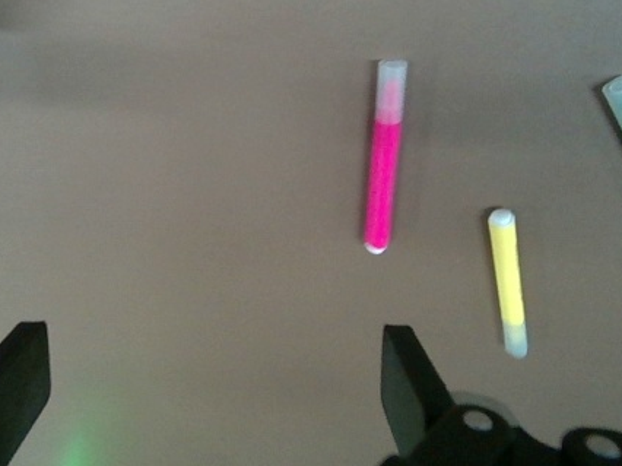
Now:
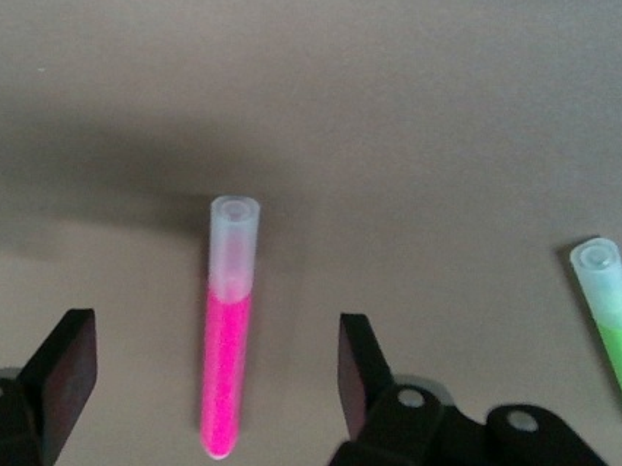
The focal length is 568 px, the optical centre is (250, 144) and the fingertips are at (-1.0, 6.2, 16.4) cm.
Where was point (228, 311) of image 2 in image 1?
[387, 131]
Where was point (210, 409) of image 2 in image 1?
[373, 208]
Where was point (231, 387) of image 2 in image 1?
[388, 189]
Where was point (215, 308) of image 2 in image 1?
[379, 130]
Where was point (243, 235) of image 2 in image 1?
[397, 79]
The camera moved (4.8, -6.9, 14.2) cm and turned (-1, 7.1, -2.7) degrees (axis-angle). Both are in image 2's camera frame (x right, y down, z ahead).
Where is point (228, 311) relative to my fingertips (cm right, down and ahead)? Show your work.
Same point in image 1: (387, 131)
Lens distortion: small
Without the rotation = (387, 131) rotated by (1, -7.1, 2.7) degrees = (315, 126)
Shift in y = 126 - 311 = -185 px
Pixels from centre = 126 - 144 = -18 px
Depth = (focal length × move down - pixels from centre × move ahead) / shift = (568 × (-6.9) - (-18) × 14.2) / (-185) = (-3919.2 - (-255.6)) / (-185) = -3663.6 / (-185) = 19.8 cm
Right of the camera = (x - centre x) × depth / focal length = (228 - 250) × 19.8 / 568 = -0.8 cm
Down from the camera = (y - centre y) × depth / focal length = (311 - 144) × 19.8 / 568 = 5.8 cm
From the fingertips = (right, down, depth) - fingertips = (-0.8, 5.8, 19.8) - (-1.0, 6.2, 16.4) = (0.2, -0.4, 3.4) cm
Would the fingertips close on that exact spot? no
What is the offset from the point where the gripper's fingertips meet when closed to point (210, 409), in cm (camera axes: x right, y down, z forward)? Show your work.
Same point in image 1: (373, 208)
Lens distortion: small
Without the rotation = (373, 208) rotated by (1, -7.1, 2.7) degrees = (298, 201)
Shift in y = 201 - 409 = -208 px
Pixels from centre = 201 - 144 = 57 px
Depth = (focal length × move down - pixels from centre × move ahead) / shift = (568 × (-6.9) - 57 × 14.2) / (-208) = (-3919.2 - 809.4) / (-208) = -4728.6 / (-208) = 22.7 cm
Right of the camera = (x - centre x) × depth / focal length = (210 - 250) × 22.7 / 568 = -1.6 cm
Down from the camera = (y - centre y) × depth / focal length = (409 - 144) × 22.7 / 568 = 10.6 cm
From the fingertips = (right, down, depth) - fingertips = (-1.6, 10.6, 22.7) - (-1.0, 6.2, 16.4) = (-0.6, 4.4, 6.3) cm
Would the fingertips close on that exact spot? no
